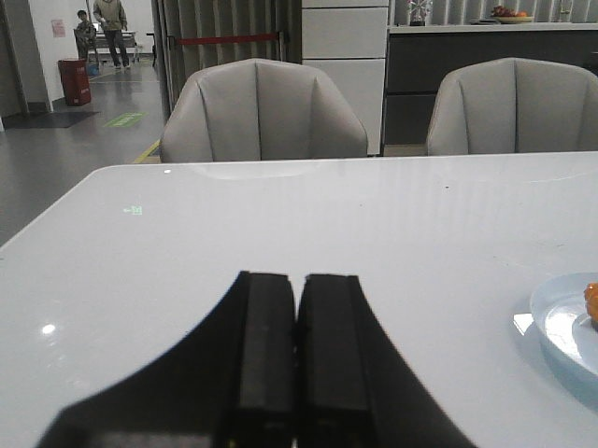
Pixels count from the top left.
Prompt: What distance separates the plate at x=566, y=323 from the camera in centimetres?
Response: about 41.2 centimetres

Prompt: If you stretched a string from the spot at x=518, y=71 straight to the plate at x=566, y=323, how long would it be in centimetres?
Response: about 83.2 centimetres

Prompt: For this image, determine the depth of the spot at x=295, y=203. [centimetres]
Response: about 68.9 centimetres

